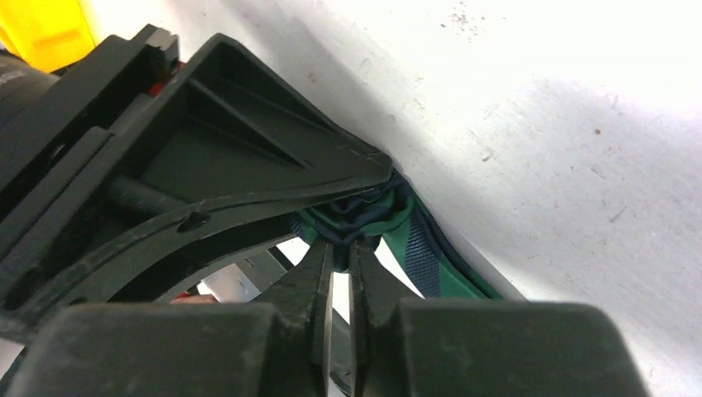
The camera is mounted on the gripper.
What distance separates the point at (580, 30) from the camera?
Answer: 8.1 centimeters
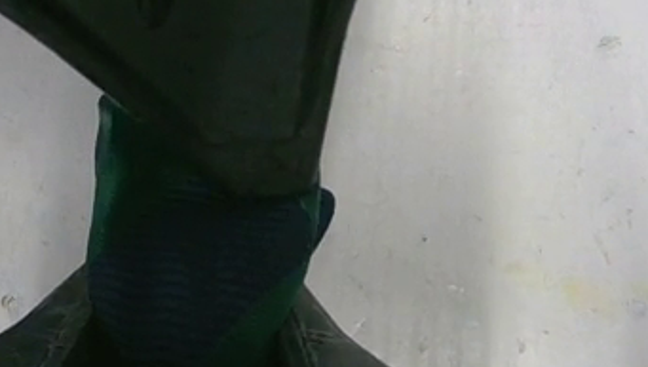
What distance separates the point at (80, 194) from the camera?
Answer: 15.2 centimeters
